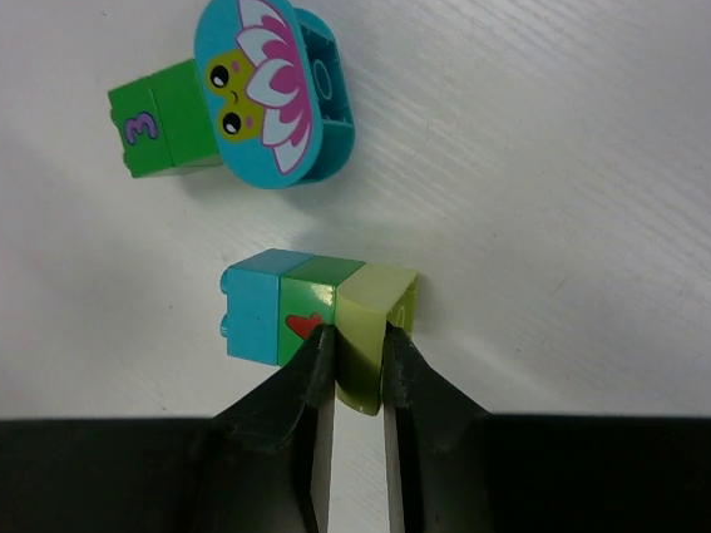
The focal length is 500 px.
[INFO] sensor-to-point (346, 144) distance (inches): 7.0
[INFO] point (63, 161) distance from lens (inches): 8.9
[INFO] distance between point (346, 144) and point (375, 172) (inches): 0.6
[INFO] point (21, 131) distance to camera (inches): 9.0
